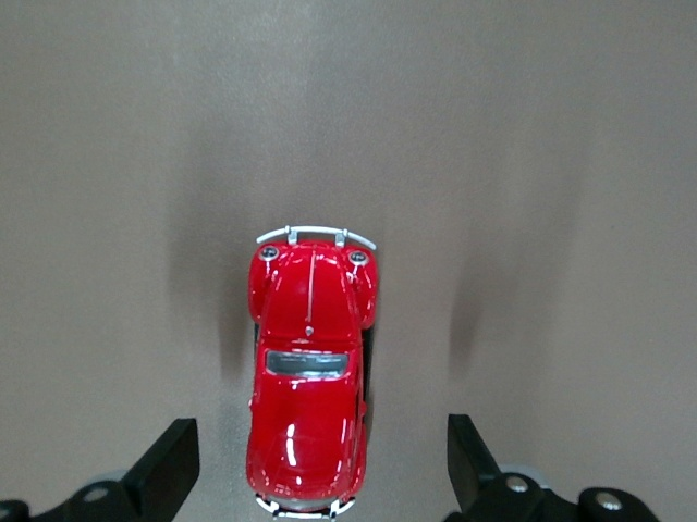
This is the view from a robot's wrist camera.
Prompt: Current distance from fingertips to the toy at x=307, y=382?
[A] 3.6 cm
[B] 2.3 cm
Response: A

